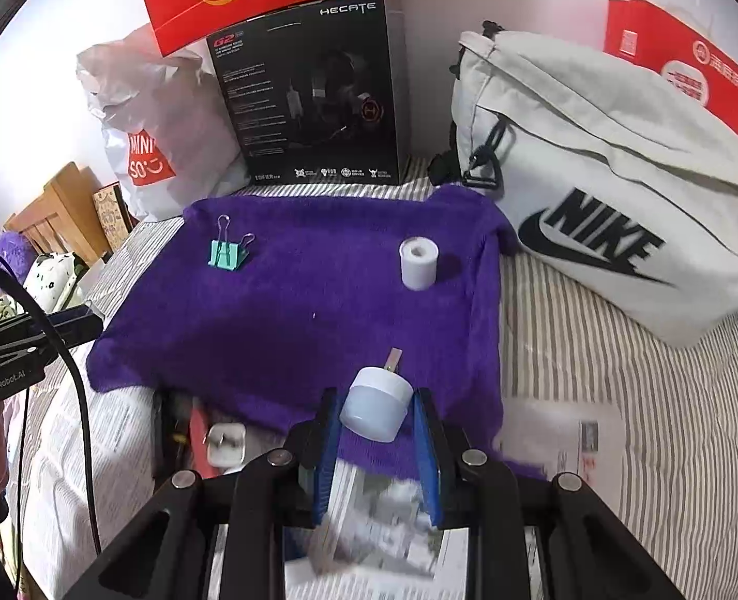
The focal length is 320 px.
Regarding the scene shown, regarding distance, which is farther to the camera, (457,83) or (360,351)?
(457,83)

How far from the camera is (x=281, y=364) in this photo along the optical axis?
0.226 meters

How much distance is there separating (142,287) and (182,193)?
0.163 meters

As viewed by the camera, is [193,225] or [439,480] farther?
[193,225]

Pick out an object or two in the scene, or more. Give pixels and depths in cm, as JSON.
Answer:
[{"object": "white plug adapter", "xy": [226, 443], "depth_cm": 16.6}, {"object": "striped bed", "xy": [629, 405], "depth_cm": 16.8}, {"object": "Nike bag", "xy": [603, 196], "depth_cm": 17.2}, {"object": "pale blue-white jar", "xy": [377, 410], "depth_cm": 10.6}]

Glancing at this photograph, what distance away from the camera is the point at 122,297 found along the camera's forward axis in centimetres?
31.7

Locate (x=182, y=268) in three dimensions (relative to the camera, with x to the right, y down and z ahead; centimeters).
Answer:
(-20.0, -3.5, 29.8)

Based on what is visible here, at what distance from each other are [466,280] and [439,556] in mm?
204

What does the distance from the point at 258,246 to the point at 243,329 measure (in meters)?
0.105

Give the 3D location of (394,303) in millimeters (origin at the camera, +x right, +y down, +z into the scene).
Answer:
(20, 2, 248)

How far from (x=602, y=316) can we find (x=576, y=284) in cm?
3.9

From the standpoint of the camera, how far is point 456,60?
0.933 ft

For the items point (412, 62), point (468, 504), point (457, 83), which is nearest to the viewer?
point (468, 504)

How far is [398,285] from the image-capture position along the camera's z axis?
25.9cm

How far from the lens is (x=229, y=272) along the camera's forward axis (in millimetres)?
298

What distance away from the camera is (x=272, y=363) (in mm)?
227

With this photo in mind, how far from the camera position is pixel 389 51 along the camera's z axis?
9.44 inches

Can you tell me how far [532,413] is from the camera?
0.177 m
